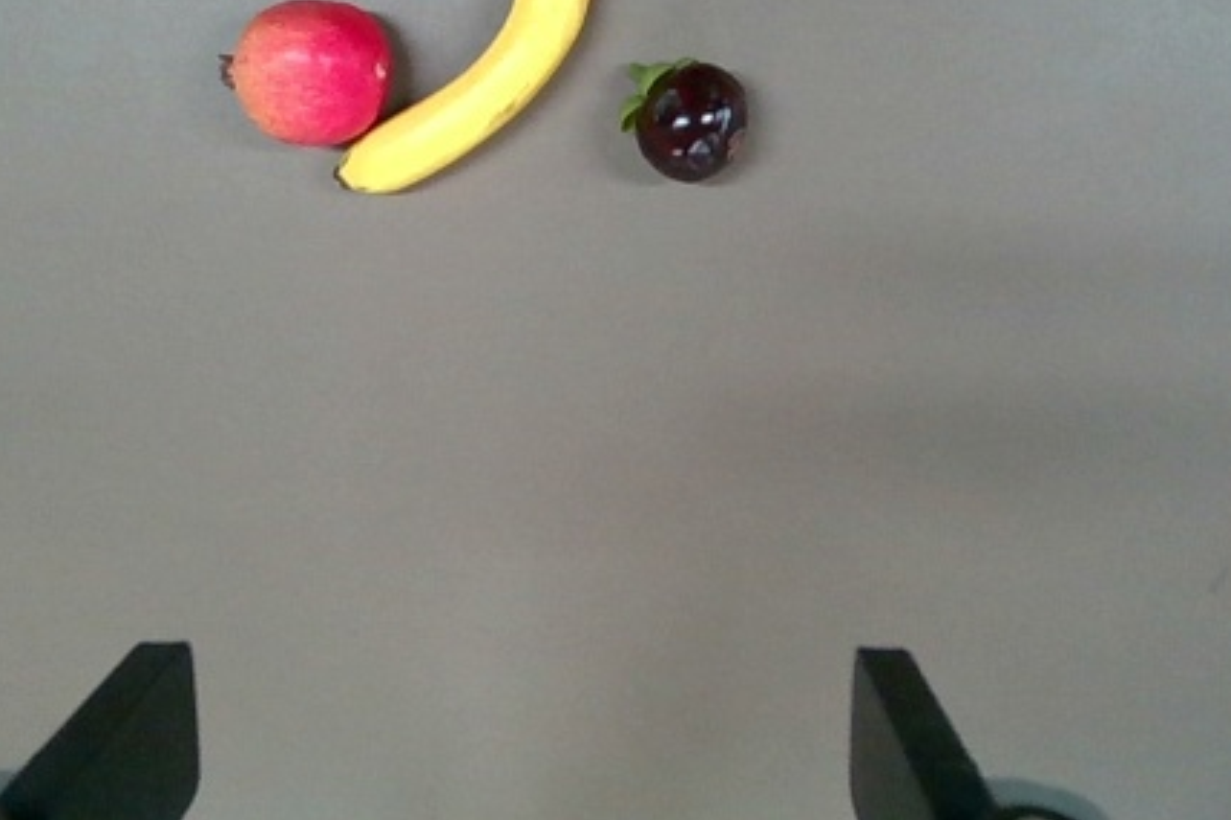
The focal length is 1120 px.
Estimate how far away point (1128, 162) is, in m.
0.602
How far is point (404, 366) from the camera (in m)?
0.644
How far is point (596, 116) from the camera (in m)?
0.614
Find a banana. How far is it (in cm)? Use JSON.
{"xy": [447, 125], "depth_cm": 58.2}
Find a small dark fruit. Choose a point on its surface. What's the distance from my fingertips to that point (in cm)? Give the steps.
Where the fingertips would meet: at (523, 704), depth ≈ 16.4 cm
Small dark fruit: at (688, 110), depth ≈ 56.0 cm
Ahead = object depth − fingertip depth = 56.0 − 16.4 = 39.6 cm
Right of the fingertips ≈ 5.8 cm
Down from the fingertips ≈ -14.8 cm
Total distance = √(ahead² + right² + down²) = √(39.6² + 5.8² + (-14.8)²) = 42.7 cm
